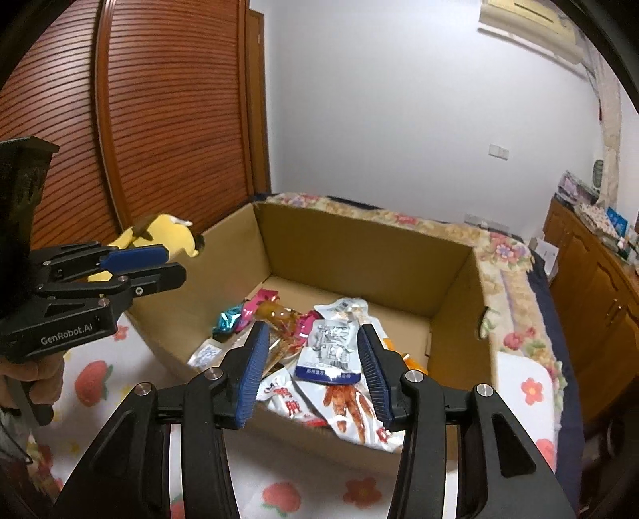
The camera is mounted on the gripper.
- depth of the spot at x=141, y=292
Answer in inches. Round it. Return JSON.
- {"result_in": 5}
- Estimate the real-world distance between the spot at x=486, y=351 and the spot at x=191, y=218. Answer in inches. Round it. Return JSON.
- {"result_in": 39}
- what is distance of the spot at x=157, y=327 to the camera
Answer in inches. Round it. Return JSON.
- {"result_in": 8}
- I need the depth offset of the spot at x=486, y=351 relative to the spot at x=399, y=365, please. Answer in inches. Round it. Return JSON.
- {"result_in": 2}
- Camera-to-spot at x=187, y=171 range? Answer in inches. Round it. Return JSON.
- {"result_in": 32}
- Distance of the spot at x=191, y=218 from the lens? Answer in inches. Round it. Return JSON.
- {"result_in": 35}
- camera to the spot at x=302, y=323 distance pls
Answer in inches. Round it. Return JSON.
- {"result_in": 11}
